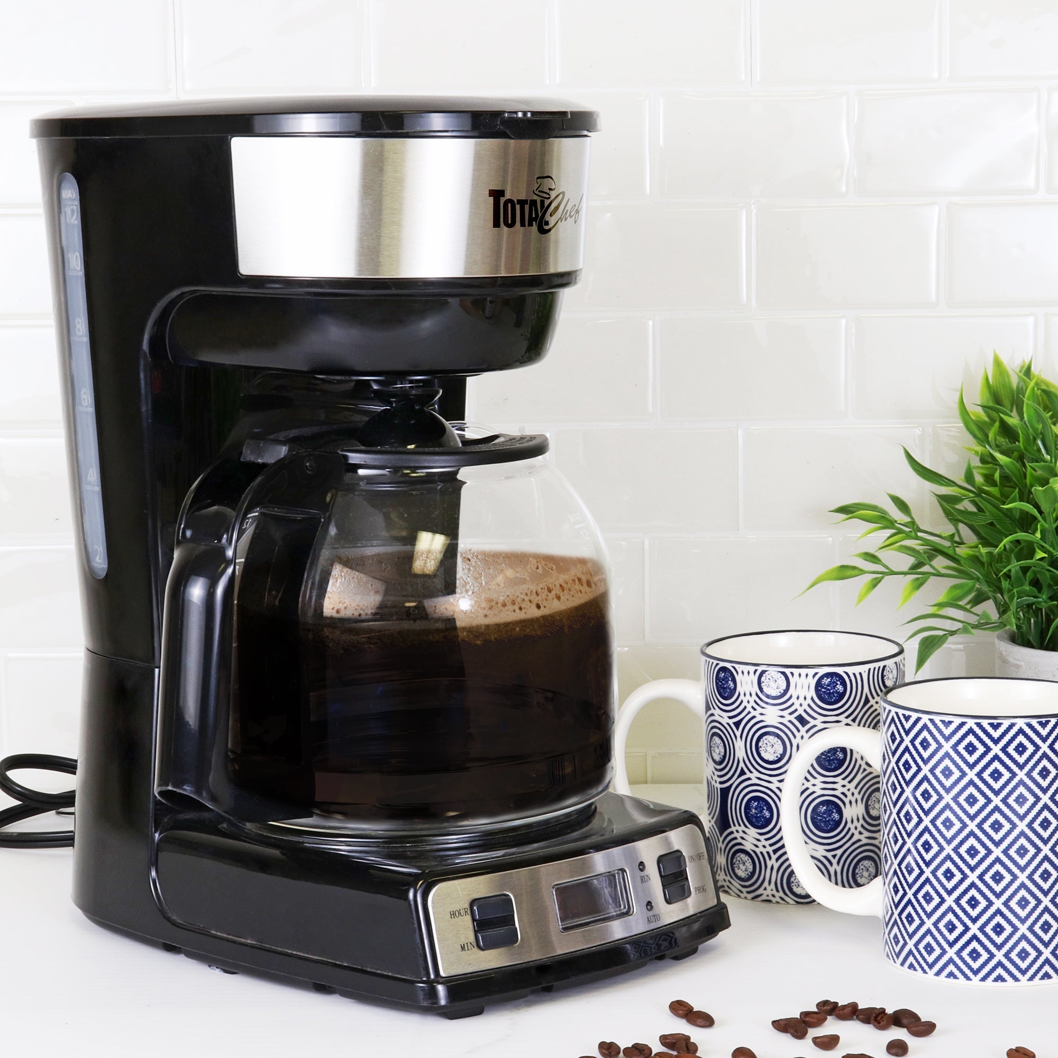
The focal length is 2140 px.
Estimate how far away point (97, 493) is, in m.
0.849
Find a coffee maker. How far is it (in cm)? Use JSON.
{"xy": [344, 554], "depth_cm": 81.4}
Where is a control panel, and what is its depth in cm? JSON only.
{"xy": [568, 902], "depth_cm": 80.5}
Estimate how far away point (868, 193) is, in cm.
105.7
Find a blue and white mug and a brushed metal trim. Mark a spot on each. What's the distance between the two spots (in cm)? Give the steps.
Blue and white mug: at (764, 745), depth ≈ 88.9 cm
Brushed metal trim: at (405, 205), depth ≈ 75.6 cm
Difference across the image ≈ 24.9 cm
Depth difference = 88.9 − 75.6 = 13.3 cm
Straight-line distance = √(difference across the image² + depth difference²) = √(24.9² + 13.3²) = 28.2 cm
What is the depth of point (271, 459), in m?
0.833
